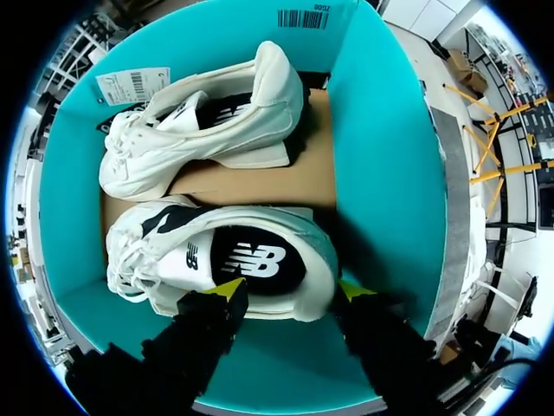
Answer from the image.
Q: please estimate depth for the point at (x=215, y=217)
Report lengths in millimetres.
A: Approximately 112 millimetres.
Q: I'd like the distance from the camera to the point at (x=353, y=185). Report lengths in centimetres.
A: I'd say 15.0 centimetres.
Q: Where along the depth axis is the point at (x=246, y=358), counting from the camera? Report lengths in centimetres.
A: The point at (x=246, y=358) sits about 10.4 centimetres away.
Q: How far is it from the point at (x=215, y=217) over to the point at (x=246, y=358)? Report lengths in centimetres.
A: I'd say 11.0 centimetres.
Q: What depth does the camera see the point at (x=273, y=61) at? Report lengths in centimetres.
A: 8.4 centimetres, roughly.
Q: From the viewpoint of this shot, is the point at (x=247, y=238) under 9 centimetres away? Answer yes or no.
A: no
